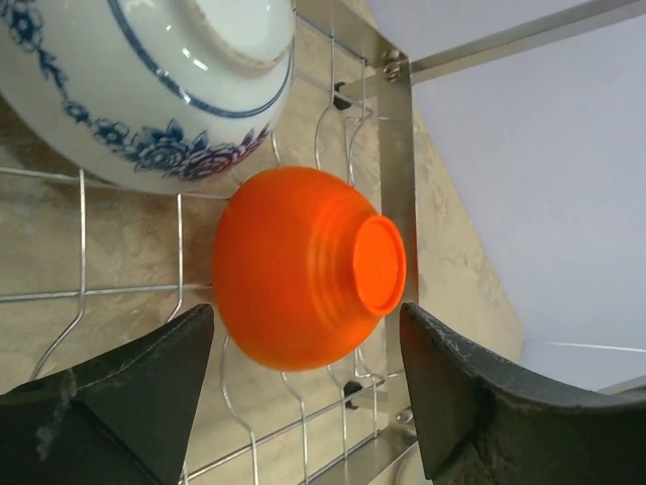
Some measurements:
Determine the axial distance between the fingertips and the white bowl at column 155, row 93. 33 mm or so.
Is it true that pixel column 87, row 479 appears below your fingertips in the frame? Yes.
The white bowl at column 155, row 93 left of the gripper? Yes.
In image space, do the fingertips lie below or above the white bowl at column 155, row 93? In the picture, the fingertips are below the white bowl at column 155, row 93.
